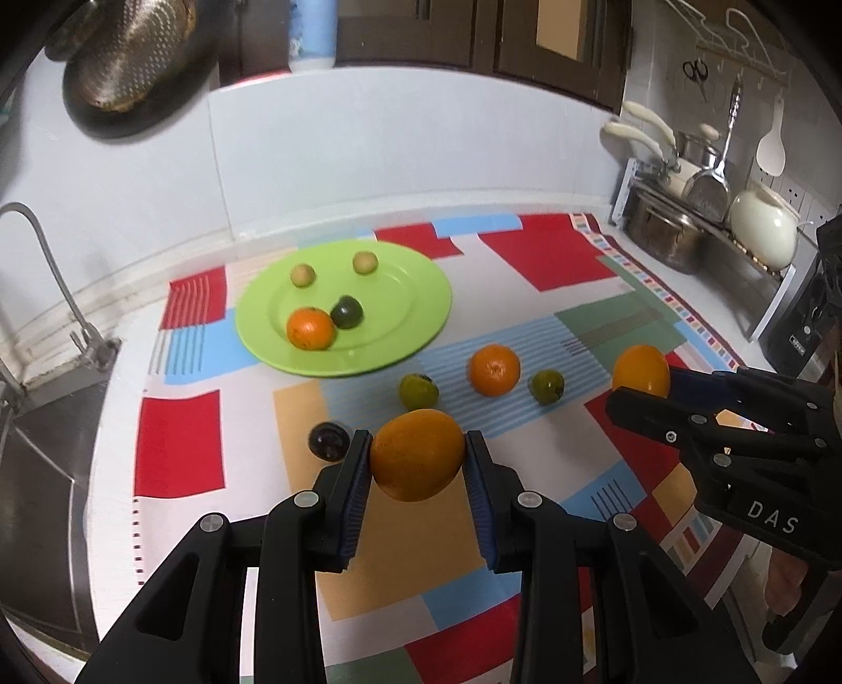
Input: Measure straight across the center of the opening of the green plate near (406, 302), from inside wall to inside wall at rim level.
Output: 19.3 cm
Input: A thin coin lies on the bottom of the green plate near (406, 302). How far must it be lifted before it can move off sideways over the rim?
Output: 1.5 cm
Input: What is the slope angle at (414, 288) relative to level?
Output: 19 deg
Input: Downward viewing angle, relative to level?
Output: 44 deg
